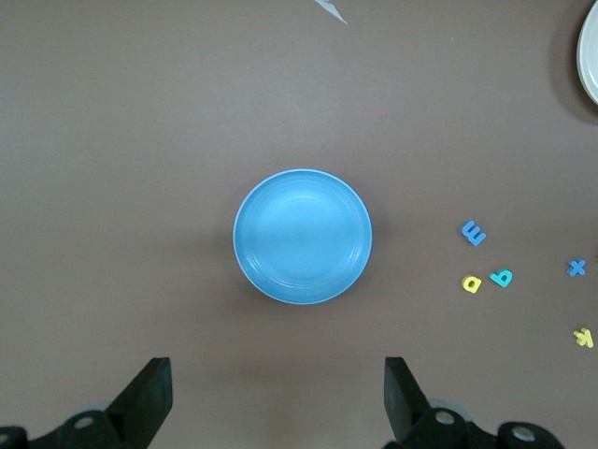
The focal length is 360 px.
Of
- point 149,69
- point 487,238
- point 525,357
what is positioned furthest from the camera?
point 525,357

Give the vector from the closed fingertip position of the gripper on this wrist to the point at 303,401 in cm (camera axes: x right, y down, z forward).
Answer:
(1.2, 22.1, 42.6)

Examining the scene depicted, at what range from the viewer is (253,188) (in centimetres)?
50.0

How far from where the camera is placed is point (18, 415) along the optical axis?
0.576 m

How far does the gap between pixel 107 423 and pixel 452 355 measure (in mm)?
586

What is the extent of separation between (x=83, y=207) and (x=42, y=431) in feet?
1.242

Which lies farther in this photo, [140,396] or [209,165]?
[209,165]

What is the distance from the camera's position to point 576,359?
0.594 m

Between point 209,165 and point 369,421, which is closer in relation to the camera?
point 209,165

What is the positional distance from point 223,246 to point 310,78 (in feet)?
0.889

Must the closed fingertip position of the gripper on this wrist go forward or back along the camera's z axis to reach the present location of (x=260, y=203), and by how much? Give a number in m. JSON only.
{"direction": "forward", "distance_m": 0.354}

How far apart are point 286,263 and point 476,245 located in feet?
0.961

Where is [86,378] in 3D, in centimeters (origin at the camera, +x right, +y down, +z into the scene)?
(-34.2, 23.8, 57.0)

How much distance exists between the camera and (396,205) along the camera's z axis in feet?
1.763

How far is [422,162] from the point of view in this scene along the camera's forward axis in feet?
1.730

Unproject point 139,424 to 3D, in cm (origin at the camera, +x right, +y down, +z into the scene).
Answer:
(-5.5, 6.6, 12.2)

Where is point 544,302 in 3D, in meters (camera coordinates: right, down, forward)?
(0.388, 0.118, 0.574)

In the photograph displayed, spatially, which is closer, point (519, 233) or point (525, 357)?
point (519, 233)

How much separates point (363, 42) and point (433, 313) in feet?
1.364

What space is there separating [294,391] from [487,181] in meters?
0.444

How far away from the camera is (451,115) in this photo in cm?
51.7

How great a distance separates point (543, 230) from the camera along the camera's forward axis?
55.2cm

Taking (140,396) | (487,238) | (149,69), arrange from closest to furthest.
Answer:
(140,396) → (149,69) → (487,238)

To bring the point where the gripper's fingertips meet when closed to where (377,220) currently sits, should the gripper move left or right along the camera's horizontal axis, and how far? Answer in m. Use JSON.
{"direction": "right", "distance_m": 0.122}

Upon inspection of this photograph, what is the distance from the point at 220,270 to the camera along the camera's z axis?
546 millimetres

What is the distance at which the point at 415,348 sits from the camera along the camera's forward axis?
0.580 m

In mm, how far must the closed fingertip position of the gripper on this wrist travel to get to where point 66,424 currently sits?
84
